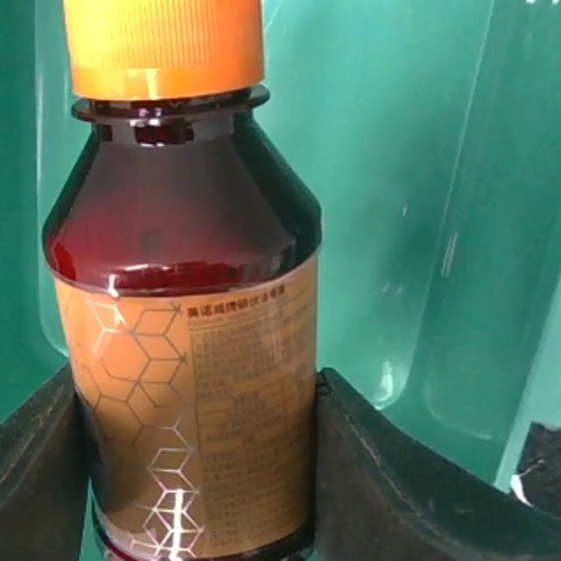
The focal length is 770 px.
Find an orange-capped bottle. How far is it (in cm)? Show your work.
Position in the image: (185, 220)
Edges: (59, 296), (315, 276)
Apparent size = sqrt((315 - 59)**2 + (296 - 276)**2) = 257 px
True size ~ 3.8 cm
Depth = focal length * true size / apparent size = 770 * 3.8 / 257 = 11.4 cm
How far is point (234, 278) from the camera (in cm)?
10.5
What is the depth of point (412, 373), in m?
0.275
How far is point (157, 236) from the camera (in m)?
0.104
